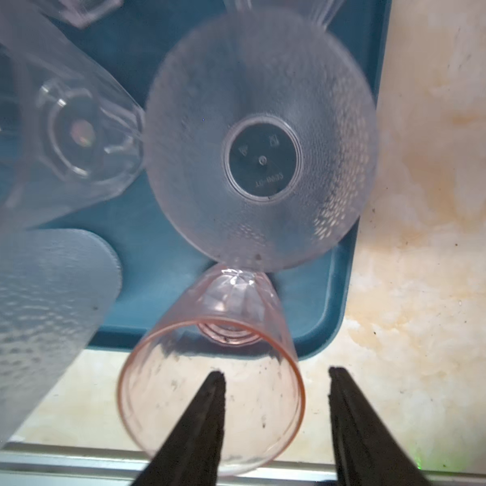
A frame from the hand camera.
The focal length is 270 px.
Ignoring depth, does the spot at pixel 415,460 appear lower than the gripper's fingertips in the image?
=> yes
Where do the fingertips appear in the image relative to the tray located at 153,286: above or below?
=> below
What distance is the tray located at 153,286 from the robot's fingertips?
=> about 12.0 centimeters
